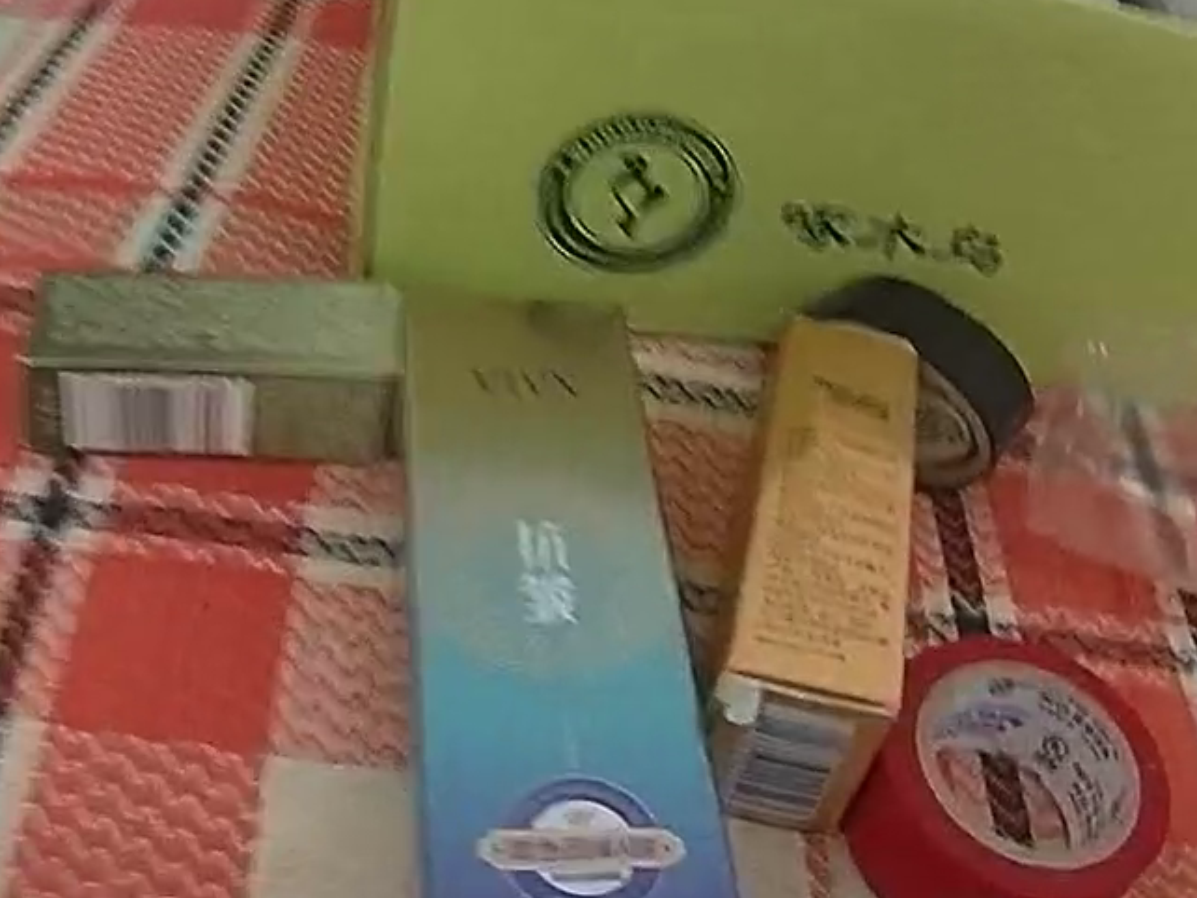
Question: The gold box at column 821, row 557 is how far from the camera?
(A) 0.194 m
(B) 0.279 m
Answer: (A)

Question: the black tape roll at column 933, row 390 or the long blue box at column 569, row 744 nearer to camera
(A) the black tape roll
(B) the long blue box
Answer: (B)

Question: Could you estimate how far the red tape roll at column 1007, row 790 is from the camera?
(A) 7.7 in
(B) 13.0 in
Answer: (A)

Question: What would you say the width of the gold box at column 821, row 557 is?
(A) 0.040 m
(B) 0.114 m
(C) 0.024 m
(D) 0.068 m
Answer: (C)

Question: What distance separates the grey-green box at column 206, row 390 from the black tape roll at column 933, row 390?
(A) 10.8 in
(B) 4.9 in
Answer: (B)

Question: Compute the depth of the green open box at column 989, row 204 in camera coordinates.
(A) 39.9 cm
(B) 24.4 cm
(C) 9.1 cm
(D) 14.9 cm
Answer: (B)

